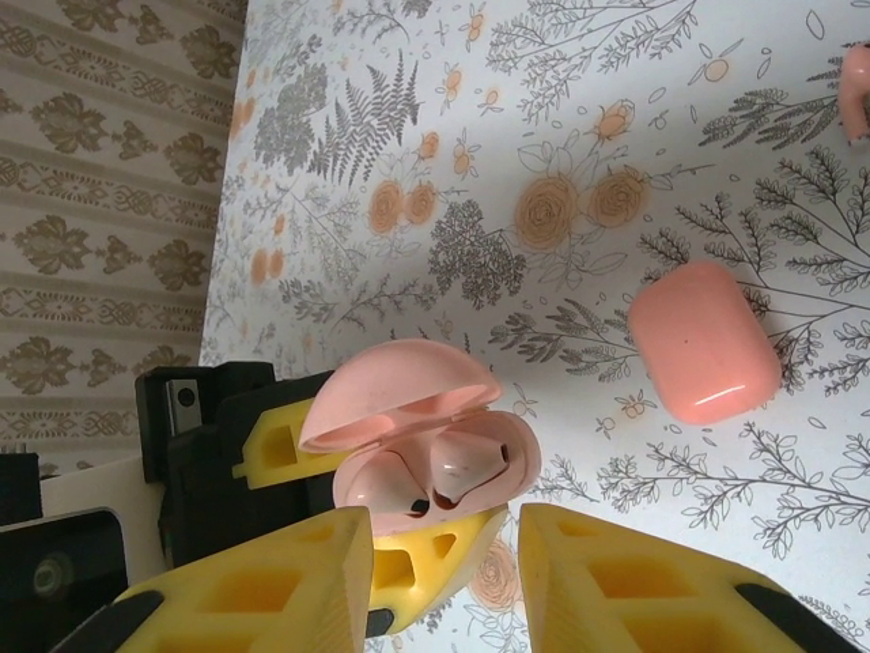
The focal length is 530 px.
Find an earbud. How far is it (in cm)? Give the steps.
Position in the image: (466, 459)
Opposite edges: (431, 469), (506, 469)
Size in the image = 506 − 431 = 75 px
Physical size ≈ 1.6 cm
Distance = focal length × physical size ÷ size in the image = 530 × 1.6 ÷ 75 = 11.3 cm
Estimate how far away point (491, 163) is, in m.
0.31
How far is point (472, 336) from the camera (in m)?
0.31
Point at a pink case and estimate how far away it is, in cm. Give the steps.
Position in the image: (711, 361)
Opposite edges: (667, 275), (737, 413)
Size in the image = √((737 − 667)² + (413 − 275)²) = 155 px
Physical size ≈ 5.8 cm
Distance = focal length × physical size ÷ size in the image = 530 × 5.8 ÷ 155 = 19.8 cm
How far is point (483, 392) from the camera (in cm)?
11.0
